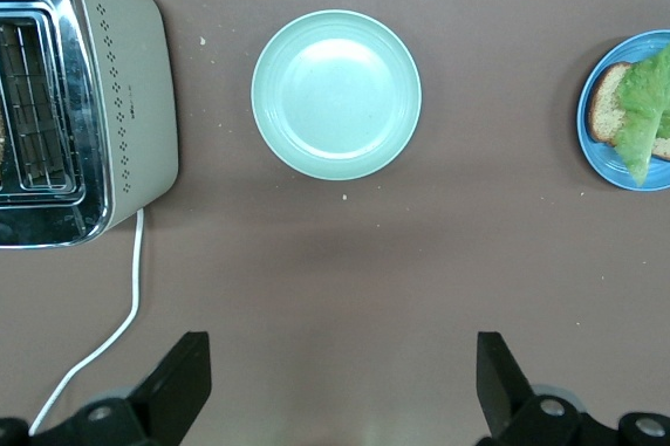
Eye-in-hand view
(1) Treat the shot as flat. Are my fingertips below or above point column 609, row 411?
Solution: Above
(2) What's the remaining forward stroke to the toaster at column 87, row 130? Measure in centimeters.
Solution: 21.4 cm
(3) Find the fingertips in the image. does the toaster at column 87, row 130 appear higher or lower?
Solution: Higher
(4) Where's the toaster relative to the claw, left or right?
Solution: Left
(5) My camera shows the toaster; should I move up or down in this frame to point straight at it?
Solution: Up
